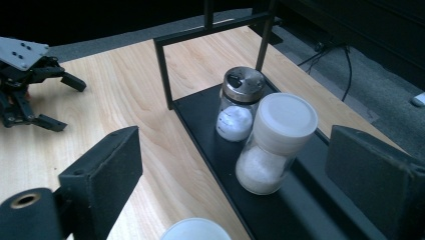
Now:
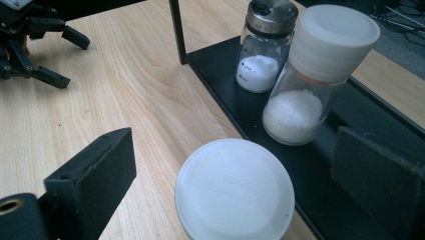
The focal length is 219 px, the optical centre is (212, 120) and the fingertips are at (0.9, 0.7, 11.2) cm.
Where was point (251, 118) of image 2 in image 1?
[226, 166]
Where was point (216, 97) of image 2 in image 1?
[197, 145]
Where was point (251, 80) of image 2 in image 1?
[228, 132]
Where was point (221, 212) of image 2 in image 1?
out of view
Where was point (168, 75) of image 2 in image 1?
[156, 120]
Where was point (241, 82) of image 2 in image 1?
[219, 132]
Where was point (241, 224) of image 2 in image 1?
out of view
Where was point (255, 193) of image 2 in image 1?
out of view
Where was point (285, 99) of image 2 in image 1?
[254, 155]
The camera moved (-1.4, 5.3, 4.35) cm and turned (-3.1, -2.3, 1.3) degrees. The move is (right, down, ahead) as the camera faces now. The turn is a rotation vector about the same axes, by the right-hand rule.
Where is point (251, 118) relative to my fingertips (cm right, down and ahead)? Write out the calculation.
Same point in image 1: (226, 166)
Lens distortion: small
Corrected for the turn = (226, 166) rotated by (3.1, 2.3, -1.3) degrees = (236, 153)
Parallax in y = 153 - 118 = 35 px
Pixels from centre = 153 - 120 = 33 px
Depth = (focal length × move down - pixels from centre × move ahead) / parallax = (219 × 5.3 - 33 × 4.35) / 35 = (1160.7 - 143.55) / 35 = 1017.15 / 35 = 29.1 cm
Right of the camera = (x - centre x) × depth / focal length = (251 - 212) × 29.1 / 219 = 5.2 cm
Down from the camera = (y - centre y) × depth / focal length = (118 - 120) × 29.1 / 219 = -0.3 cm
Offset = (right, down, depth) - fingertips = (5.2, -0.3, 29.1) - (0.9, 0.7, 11.2) = (4.3, -1.0, 17.9) cm
Is that point where the fingertips would close? no
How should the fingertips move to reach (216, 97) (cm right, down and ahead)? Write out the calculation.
Same point in image 1: (197, 145)
Lens distortion: small
Corrected for the turn = (197, 145) rotated by (3.1, 2.3, -1.3) degrees = (206, 133)
Parallax in y = 133 - 97 = 36 px
Pixels from centre = 133 - 120 = 13 px
Depth = (focal length × move down - pixels from centre × move ahead) / parallax = (219 × 5.3 - 13 × 4.35) / 36 = (1160.7 - 56.55) / 36 = 1104.15 / 36 = 30.7 cm
Right of the camera = (x - centre x) × depth / focal length = (216 - 212) × 30.7 / 219 = 0.6 cm
Down from the camera = (y - centre y) × depth / focal length = (97 - 120) × 30.7 / 219 = -3.2 cm
Offset = (right, down, depth) - fingertips = (0.6, -3.2, 30.7) - (0.9, 0.7, 11.2) = (-0.3, -3.9, 19.5) cm
Is that point where the fingertips would close? no
